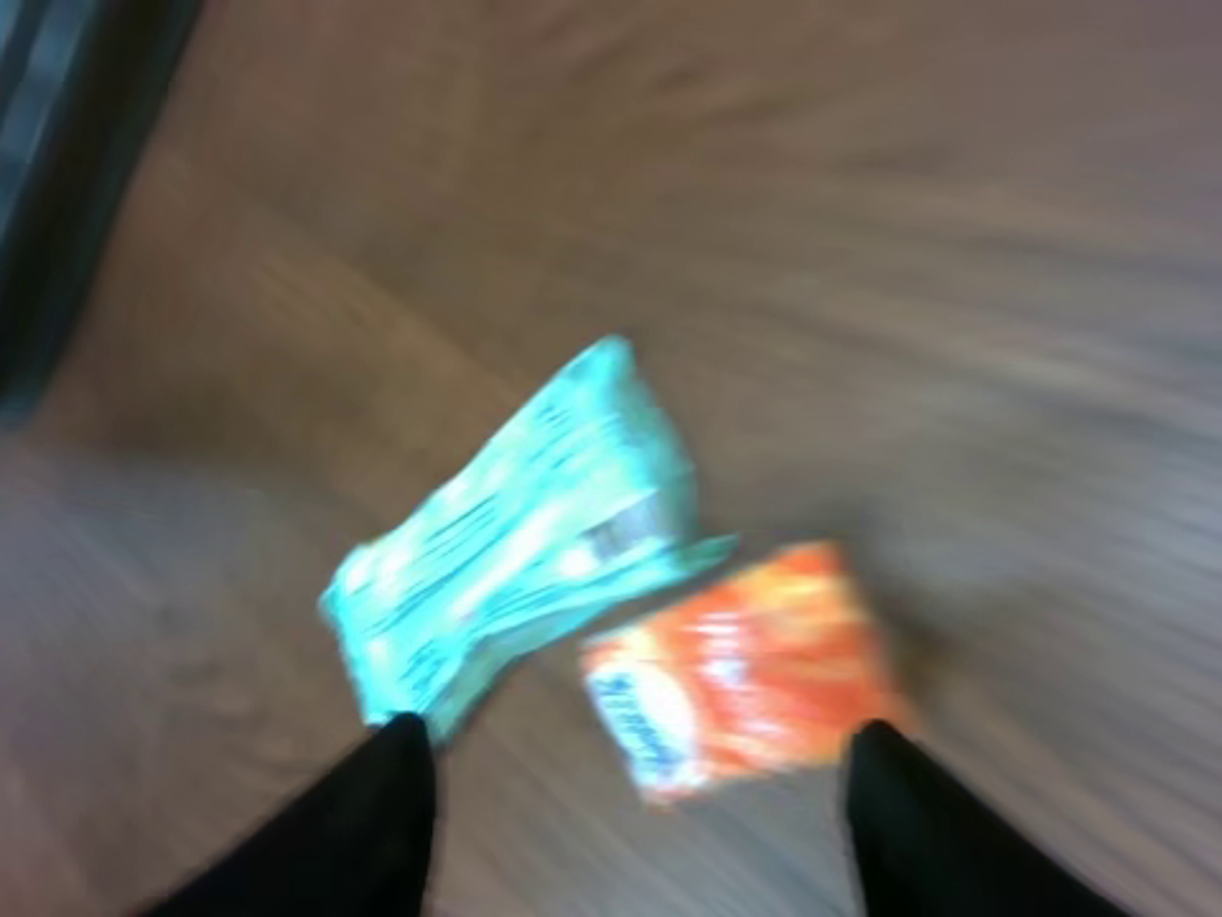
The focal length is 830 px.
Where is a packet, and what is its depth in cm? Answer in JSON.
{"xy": [739, 683], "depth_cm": 20.9}
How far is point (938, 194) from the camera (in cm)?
23.1
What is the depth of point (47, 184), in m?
0.36
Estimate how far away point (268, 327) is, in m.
0.34
